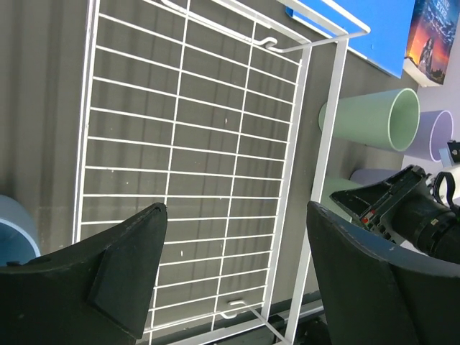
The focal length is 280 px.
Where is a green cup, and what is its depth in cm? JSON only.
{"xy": [381, 120], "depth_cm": 37.6}
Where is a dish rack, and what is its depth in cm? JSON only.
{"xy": [210, 183], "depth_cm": 37.8}
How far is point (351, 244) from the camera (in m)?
0.089
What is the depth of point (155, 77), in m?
0.313
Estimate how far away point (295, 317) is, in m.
0.358
